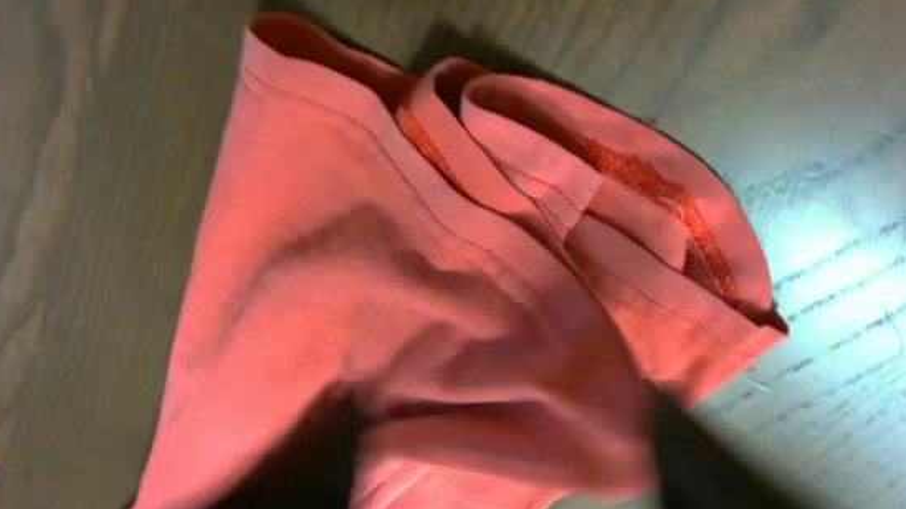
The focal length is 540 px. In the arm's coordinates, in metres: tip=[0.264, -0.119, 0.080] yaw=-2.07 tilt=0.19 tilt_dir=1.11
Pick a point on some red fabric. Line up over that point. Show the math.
Red fabric: pixel (478, 256)
Where the gripper would land: (552, 244)
Offset right in the image ~ -0.022 m
Offset up in the image ~ -0.005 m
Image right, in the arm's axes = (cos(yaw), sin(yaw)) = (cos(-2.07), sin(-2.07)) = (-0.479, -0.878)
Image up, in the arm's axes = (-sin(yaw), cos(yaw)) = (0.878, -0.479)
Move = offset right * image right + offset up * image up = -0.022 * (-0.479, -0.878) + (-0.005) * (0.878, -0.479) = (0.006, 0.022) m
New position = tip + move = (0.264, -0.119) + (0.006, 0.022) = (0.270, -0.097) m
Distance to move = sqrt(0.006**2 + 0.022**2) = 0.023 m
Lined up before moving (within 0.02 m)? 0.023 >= 0.02, so no
